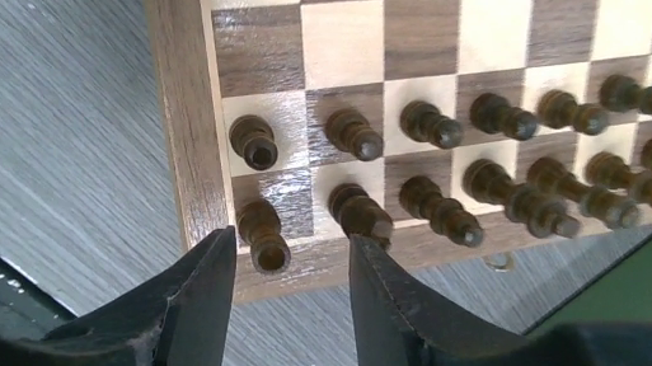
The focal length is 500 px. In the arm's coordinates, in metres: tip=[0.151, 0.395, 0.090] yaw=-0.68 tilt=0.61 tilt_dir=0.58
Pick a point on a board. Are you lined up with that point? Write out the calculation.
Board: at (290, 19)
Going straight down, the gripper lands at: (268, 203)
Offset right in the image ≈ 0.007 m
Offset up in the image ≈ 0.066 m
Image right, in the arm's axes = (cos(yaw), sin(yaw)) = (cos(-0.68), sin(-0.68)) = (0.778, -0.629)
Image up, in the arm's axes = (-sin(yaw), cos(yaw)) = (0.629, 0.778)
Move = offset right · image right + offset up · image up = 0.007 · (0.778, -0.629) + 0.066 · (0.629, 0.778) = (0.047, 0.047) m
Target = tip + move = (0.151, 0.395) + (0.047, 0.047) = (0.198, 0.442) m
Length of the move = √(0.047² + 0.047²) = 0.066 m
Lined up (within 0.02 m)? 0.066 ≥ 0.02, so no
